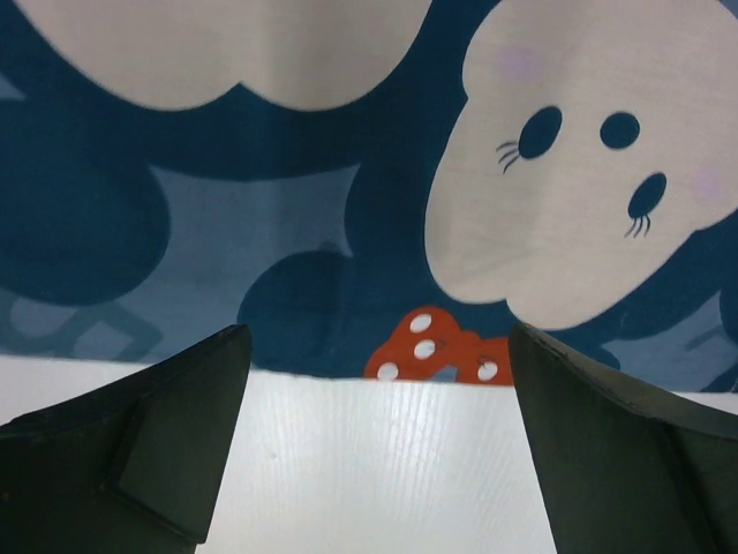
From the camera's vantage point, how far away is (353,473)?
23.9 centimetres

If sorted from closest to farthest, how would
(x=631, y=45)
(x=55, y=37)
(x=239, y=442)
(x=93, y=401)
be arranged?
(x=93, y=401) < (x=55, y=37) < (x=631, y=45) < (x=239, y=442)

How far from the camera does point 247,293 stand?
0.558ft

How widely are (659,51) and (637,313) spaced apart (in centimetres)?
11.3

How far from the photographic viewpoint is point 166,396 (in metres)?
0.09

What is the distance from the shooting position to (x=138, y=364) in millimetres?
180

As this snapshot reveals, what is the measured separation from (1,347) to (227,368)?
0.346 feet

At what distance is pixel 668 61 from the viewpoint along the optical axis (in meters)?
0.15

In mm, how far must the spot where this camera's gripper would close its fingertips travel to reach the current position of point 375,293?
32

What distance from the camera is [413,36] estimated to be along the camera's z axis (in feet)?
0.43

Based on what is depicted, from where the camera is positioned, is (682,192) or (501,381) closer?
(682,192)

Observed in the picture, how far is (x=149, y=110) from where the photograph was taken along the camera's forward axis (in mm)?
133

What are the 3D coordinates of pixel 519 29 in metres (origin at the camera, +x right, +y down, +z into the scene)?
(0.044, -0.076, 0.136)

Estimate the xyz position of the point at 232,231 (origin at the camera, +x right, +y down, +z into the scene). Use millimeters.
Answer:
(-49, -16, 156)

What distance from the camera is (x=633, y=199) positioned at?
174 millimetres

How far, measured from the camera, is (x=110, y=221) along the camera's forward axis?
14.8 cm

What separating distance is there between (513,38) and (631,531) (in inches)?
5.18

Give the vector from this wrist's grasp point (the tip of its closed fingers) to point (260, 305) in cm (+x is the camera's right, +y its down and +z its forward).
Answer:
(-4.5, -0.9, 2.5)

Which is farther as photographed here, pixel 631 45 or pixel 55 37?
pixel 631 45

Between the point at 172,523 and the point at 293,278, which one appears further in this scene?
the point at 293,278

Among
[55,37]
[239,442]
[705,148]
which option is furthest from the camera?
[239,442]

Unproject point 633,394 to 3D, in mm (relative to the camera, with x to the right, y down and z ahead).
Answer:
(50, 22, 86)

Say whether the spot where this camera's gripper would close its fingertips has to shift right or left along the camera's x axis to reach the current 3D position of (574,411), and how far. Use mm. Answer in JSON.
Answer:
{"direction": "right", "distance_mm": 43}

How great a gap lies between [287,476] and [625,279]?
188 mm

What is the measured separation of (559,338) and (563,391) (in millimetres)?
111

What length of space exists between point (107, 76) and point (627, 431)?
15.4 cm

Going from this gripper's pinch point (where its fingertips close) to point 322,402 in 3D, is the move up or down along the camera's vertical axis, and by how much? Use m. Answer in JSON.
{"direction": "down", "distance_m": 0.038}
